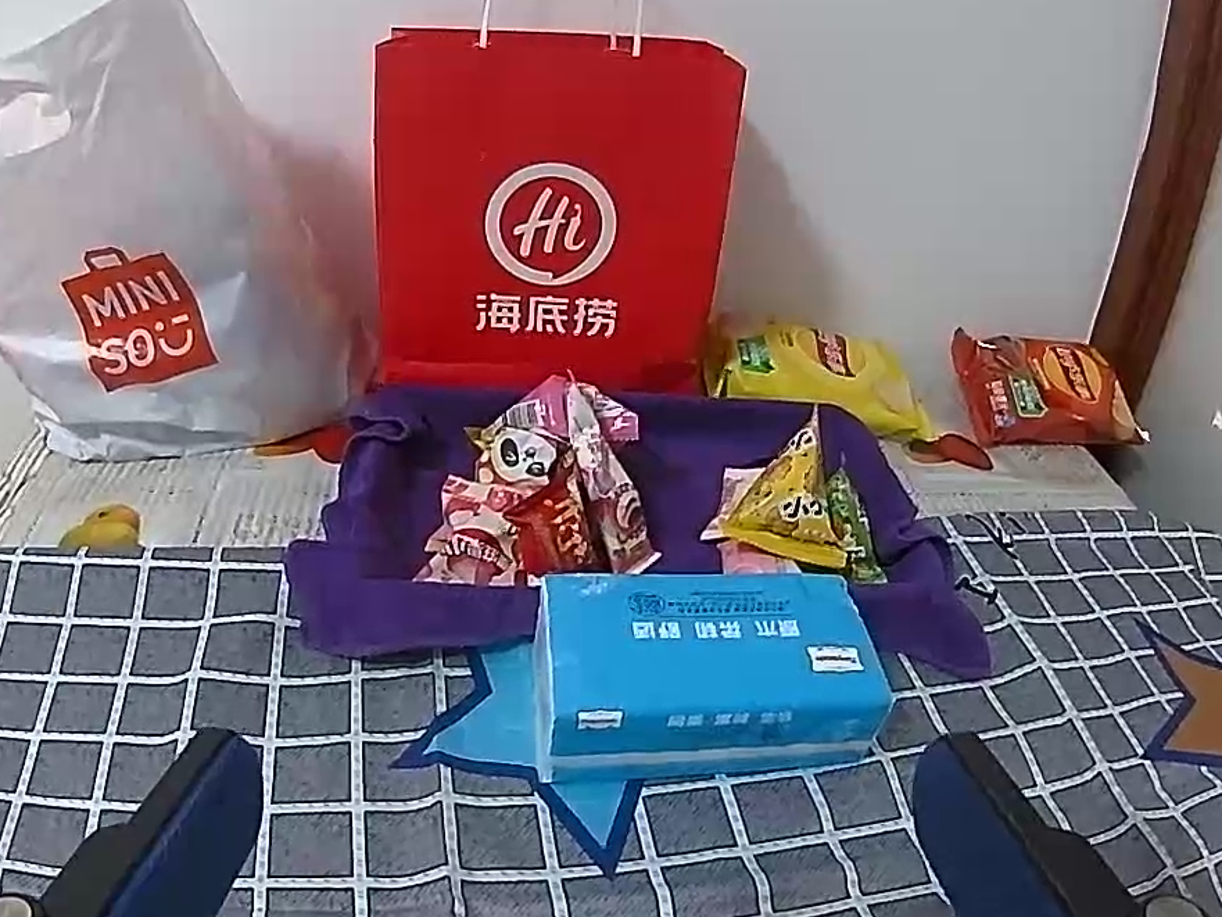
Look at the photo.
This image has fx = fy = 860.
Question: Hey, quick one: is the white bag at <143, 275> or the tissue box at <659, 676> the smaller object in real life?
Answer: The tissue box

Question: where is the yellow chip bag at <782, 362> relative to the tissue box at <659, 676> in camera left/right, up/down, forward/back terms?
Answer: Right 11.9 cm, up 18.1 cm and forward 27.9 cm

Question: Toward which side of the frame must the yellow chip bag at <782, 362> be moved to get to the white bag at <143, 275>? Say left or right.
Answer: Left

Question: The spot occupied by the tissue box at <659, 676> is where the purple cloth at <351, 588> needs to end up; what move in the camera's left/right, up/down and forward/back directions gets it there?
Answer: Right 14.7 cm, down 3.1 cm and back 5.2 cm

Question: Which direction in the image, down or up, should the tissue box at <659, 676> be moved toward the white bag at <143, 275>?
Answer: Up

